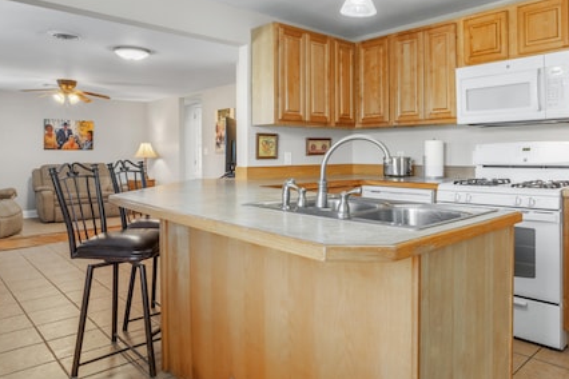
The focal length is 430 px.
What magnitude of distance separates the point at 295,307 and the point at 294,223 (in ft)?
1.02

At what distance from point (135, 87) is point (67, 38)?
314cm

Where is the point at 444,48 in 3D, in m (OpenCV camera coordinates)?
(1.30, -1.15, 3.30)

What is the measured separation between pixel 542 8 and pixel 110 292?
377 centimetres

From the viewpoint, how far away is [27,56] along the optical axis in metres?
5.18

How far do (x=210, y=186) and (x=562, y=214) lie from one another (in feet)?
6.99

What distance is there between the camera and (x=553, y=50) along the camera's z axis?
263 centimetres

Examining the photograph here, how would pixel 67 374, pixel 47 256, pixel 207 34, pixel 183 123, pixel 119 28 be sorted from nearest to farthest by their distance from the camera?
pixel 67 374
pixel 207 34
pixel 119 28
pixel 47 256
pixel 183 123

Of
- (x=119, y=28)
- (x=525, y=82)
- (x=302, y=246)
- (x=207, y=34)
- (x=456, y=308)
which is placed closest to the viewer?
(x=302, y=246)

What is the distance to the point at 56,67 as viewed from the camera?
5767mm

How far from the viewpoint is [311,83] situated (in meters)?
3.71

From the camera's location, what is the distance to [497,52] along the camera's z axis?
2924 mm

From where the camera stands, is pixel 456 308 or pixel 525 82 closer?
pixel 456 308

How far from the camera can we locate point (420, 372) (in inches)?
45.4

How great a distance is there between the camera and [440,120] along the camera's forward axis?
3402mm

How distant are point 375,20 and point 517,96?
5.12ft

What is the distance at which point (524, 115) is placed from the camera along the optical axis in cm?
277

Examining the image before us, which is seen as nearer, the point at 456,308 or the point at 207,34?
the point at 456,308

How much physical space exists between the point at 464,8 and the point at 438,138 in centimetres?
112

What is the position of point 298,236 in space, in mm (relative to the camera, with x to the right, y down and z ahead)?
(40, 121, 1121)

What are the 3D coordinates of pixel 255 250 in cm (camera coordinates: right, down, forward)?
(-10, 22, 160)

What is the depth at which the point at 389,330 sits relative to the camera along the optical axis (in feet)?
3.96

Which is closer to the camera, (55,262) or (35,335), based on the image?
(35,335)
